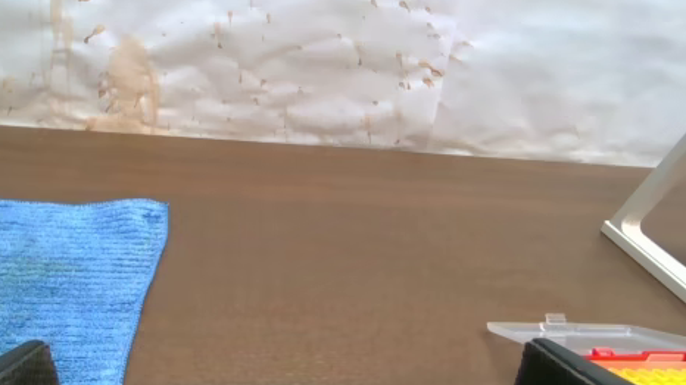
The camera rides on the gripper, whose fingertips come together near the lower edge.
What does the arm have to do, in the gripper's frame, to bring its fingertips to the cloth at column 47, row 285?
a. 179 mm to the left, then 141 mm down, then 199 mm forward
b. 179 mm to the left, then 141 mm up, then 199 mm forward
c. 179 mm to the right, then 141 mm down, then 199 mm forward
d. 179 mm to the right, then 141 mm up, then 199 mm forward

a. 179 mm to the left, then 141 mm down, then 199 mm forward

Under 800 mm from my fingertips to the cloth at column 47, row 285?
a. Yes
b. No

a. Yes

